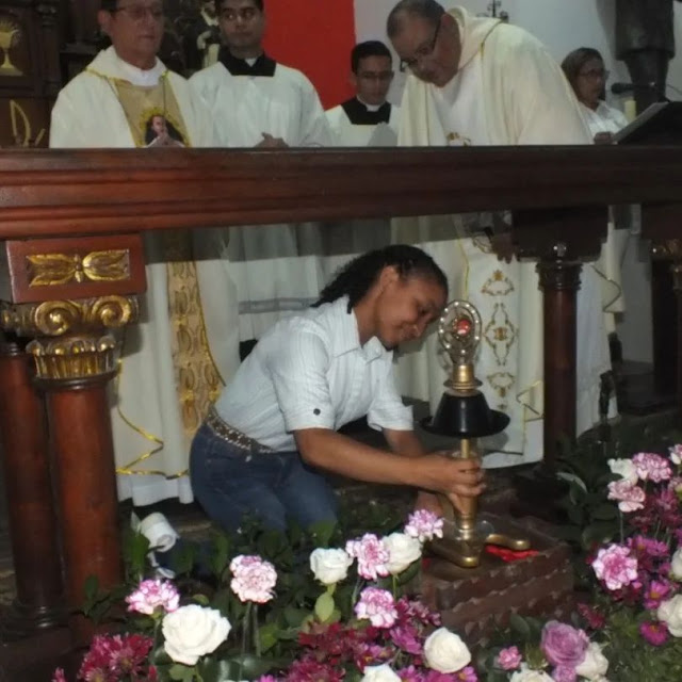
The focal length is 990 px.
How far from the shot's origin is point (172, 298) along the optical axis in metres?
3.71

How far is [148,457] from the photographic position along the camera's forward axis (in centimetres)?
361

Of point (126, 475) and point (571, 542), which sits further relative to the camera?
point (126, 475)

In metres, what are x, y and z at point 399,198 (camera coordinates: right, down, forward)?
(0.13, -0.32, 2.22)

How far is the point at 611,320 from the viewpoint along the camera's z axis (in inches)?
196

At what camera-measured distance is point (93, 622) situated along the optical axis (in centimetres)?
198

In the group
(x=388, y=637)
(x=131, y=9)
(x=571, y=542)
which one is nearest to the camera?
(x=388, y=637)

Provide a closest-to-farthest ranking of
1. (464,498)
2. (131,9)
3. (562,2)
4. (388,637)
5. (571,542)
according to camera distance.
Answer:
(388,637)
(464,498)
(571,542)
(131,9)
(562,2)

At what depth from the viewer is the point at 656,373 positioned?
5.18 m

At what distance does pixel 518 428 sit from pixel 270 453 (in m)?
1.49

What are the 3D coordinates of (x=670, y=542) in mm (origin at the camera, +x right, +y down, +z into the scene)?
(803, 492, 2422)

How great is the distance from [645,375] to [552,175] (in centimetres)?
339

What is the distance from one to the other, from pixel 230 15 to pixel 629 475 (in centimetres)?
307

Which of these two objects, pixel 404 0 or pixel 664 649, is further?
pixel 404 0

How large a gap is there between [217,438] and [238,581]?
3.21ft

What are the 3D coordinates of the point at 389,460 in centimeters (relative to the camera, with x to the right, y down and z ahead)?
(10, 26, 212)

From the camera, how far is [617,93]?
6484 mm

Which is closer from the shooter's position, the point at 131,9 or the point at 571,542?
the point at 571,542

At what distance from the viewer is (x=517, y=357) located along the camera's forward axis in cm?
385

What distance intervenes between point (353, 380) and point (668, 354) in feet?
10.4

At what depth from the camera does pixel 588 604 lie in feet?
7.68

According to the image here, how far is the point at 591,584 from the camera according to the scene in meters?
2.46

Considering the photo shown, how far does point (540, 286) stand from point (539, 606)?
1228mm
